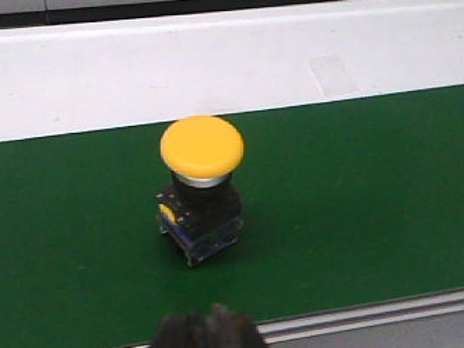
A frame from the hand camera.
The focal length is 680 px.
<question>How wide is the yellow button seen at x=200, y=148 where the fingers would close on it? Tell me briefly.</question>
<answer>The physical width of the yellow button seen at x=200, y=148 comes out to 3.7 centimetres.</answer>
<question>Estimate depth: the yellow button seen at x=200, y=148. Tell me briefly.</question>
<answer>The yellow button seen at x=200, y=148 has a depth from the camera of 30.8 centimetres.</answer>
